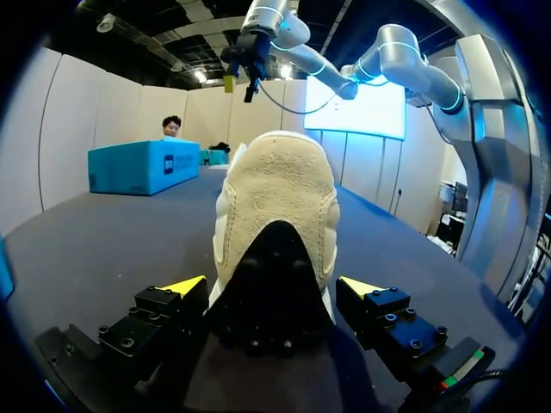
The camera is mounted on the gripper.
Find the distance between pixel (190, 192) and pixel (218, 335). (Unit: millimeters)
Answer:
423mm
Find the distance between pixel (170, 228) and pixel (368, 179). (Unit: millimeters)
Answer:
2285mm
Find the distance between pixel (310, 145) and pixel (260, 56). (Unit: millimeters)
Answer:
417mm
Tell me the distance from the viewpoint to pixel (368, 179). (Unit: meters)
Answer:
2.039m
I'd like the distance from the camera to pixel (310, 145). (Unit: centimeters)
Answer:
7.5cm
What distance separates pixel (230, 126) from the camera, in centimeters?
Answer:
228.1cm
